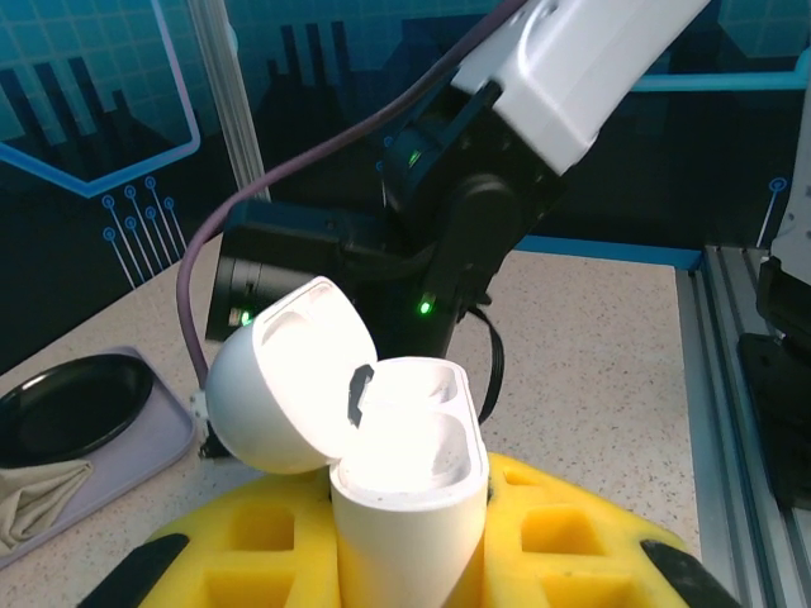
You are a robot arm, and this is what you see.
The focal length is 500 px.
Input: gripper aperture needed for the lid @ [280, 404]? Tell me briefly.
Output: The true width of the lid @ [280, 404] is 0.8 inches.
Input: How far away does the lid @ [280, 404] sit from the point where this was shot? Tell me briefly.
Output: From the lens, the lid @ [280, 404] is about 2.2 inches away.
